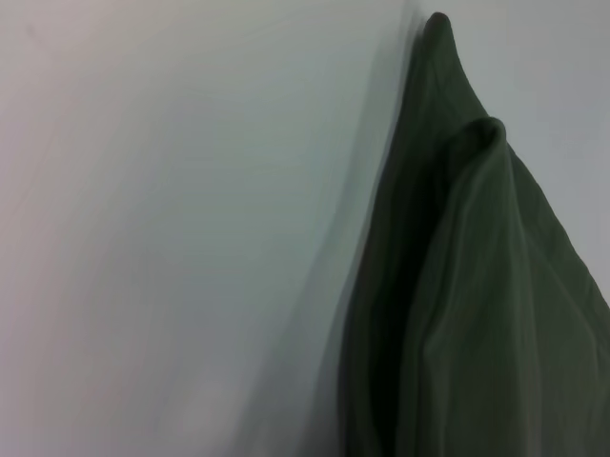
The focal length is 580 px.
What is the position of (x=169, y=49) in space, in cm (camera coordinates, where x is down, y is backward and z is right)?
(-4.6, -14.7, -3.2)

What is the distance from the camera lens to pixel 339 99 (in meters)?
0.200

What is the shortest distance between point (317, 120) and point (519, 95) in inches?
7.23

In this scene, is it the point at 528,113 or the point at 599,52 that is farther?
the point at 599,52

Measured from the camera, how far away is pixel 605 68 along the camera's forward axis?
18.39 inches

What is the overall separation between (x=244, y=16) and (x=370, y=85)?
0.064 metres

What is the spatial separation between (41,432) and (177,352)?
36 millimetres

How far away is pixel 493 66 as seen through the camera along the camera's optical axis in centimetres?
30.0

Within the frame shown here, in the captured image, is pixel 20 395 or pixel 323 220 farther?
pixel 323 220

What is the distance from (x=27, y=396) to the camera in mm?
118

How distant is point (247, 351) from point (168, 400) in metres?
0.028

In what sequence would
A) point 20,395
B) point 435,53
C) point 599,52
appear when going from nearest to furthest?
point 20,395 < point 435,53 < point 599,52

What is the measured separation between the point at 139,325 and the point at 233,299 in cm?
3.0

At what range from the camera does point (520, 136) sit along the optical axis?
1.070ft

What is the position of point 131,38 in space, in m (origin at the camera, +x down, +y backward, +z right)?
(-0.046, -0.138, -0.040)

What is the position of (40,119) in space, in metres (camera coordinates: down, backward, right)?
(-0.023, -0.122, -0.053)

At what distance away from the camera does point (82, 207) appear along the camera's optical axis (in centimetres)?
12.8

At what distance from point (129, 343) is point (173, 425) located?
0.083 ft

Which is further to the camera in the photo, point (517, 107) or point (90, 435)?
point (517, 107)

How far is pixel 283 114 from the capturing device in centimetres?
17.8

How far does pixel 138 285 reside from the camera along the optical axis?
5.44 inches

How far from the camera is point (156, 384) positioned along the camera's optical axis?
0.141m

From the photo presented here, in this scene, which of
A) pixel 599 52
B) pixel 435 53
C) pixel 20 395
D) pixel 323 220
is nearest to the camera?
pixel 20 395
